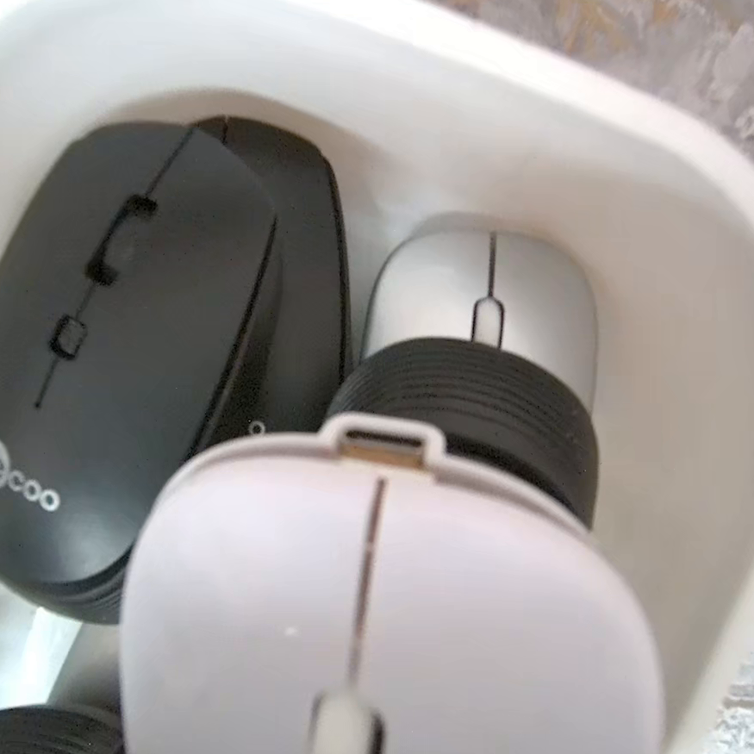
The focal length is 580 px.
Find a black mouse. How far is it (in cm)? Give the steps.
Location: (118, 343)
Opposite edges: (8, 584), (222, 144)
Span in the image = √((222 - 8)² + (584 - 144)²) = 489 px
Actual span ≈ 8.7 cm
Depth = focal length × actual span / span in the image = 580 × 8.7 / 489 = 10.3 cm
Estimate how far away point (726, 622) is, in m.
0.100
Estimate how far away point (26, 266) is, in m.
0.109
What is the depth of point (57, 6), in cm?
9.0
